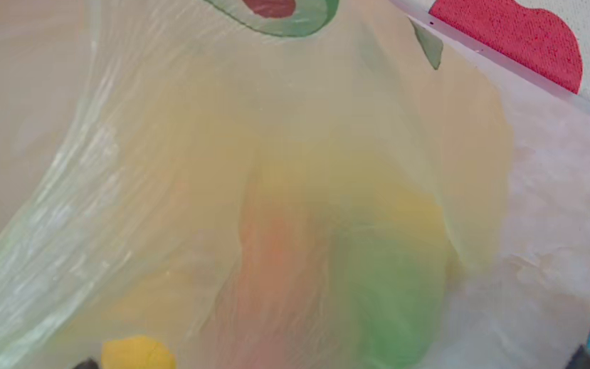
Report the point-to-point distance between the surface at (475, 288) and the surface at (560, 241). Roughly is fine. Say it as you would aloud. nine centimetres
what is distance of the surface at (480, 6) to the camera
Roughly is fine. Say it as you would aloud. fifty centimetres
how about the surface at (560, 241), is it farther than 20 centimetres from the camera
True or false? true
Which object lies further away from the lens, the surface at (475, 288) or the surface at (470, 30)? the surface at (470, 30)
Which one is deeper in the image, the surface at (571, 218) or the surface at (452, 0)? the surface at (452, 0)
